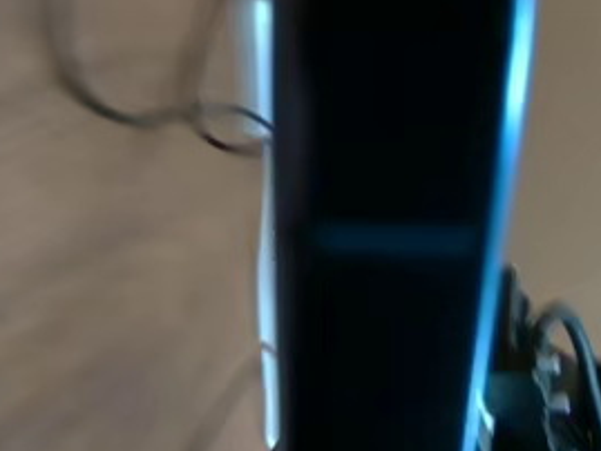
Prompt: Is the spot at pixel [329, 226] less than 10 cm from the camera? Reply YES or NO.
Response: YES

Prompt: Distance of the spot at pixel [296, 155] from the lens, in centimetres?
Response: ~4.5 cm

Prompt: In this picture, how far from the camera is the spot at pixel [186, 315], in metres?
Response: ~0.522 m

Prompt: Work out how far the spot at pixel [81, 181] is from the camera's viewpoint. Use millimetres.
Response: ~398 mm

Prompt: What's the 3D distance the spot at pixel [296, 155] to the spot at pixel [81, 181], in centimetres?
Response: ~37.3 cm

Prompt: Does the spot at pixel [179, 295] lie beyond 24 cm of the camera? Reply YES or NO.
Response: YES

